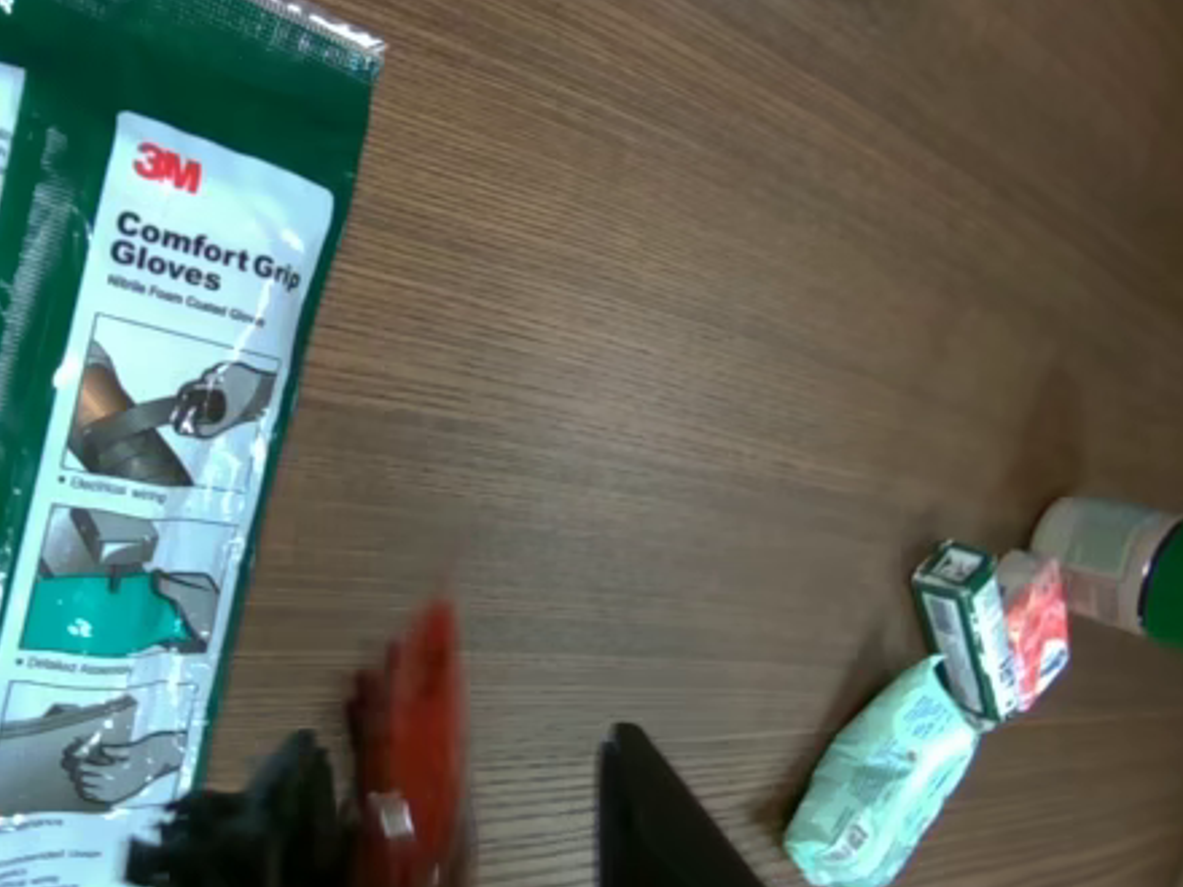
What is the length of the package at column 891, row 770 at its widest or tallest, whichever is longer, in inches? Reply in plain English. From one end to the other, the package at column 891, row 770 is roughly 4.4 in.
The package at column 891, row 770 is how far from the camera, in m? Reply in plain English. Relative to the camera, the package at column 891, row 770 sits at a depth of 0.405 m.
